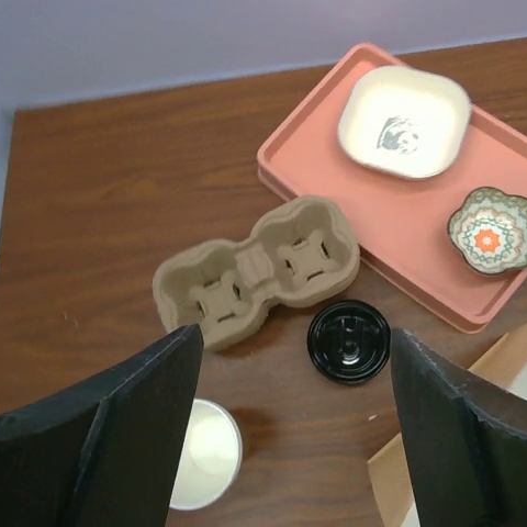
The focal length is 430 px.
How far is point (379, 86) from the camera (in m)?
0.542
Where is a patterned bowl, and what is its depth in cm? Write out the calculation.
Pixel: (494, 227)
Edges: (493, 187), (496, 273)
Size in pixels = √((496 - 493)² + (273 - 187)²) = 86 px
Real size ≈ 9.5 cm
Depth = focal length × real size / size in pixels = 430 × 9.5 / 86 = 47.5 cm
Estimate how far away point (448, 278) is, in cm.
48.6
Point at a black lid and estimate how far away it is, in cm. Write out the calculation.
Pixel: (348, 340)
Edges: (349, 300), (349, 383)
Size in pixels = 383 - 300 = 83 px
Real size ≈ 8.8 cm
Depth = focal length × real size / size in pixels = 430 × 8.8 / 83 = 45.6 cm
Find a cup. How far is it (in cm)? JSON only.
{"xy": [212, 452], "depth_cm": 36.6}
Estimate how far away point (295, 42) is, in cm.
57.3
